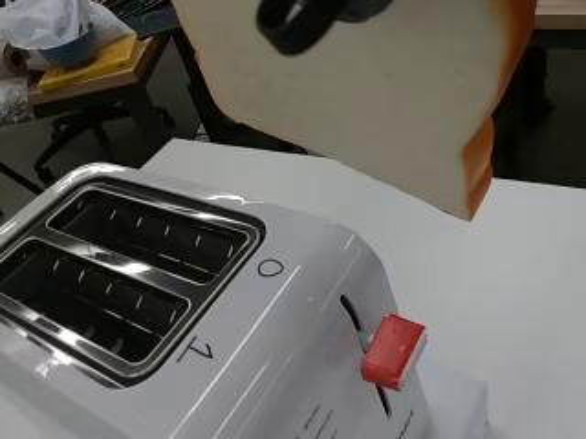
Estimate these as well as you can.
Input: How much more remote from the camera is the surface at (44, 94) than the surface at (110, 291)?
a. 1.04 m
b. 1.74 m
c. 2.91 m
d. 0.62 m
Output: a. 1.04 m
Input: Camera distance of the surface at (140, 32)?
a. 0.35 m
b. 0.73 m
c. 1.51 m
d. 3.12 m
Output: c. 1.51 m
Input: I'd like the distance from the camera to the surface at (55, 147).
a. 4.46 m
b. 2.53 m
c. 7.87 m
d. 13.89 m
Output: b. 2.53 m
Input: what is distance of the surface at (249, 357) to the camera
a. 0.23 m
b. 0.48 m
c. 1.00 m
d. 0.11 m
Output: a. 0.23 m
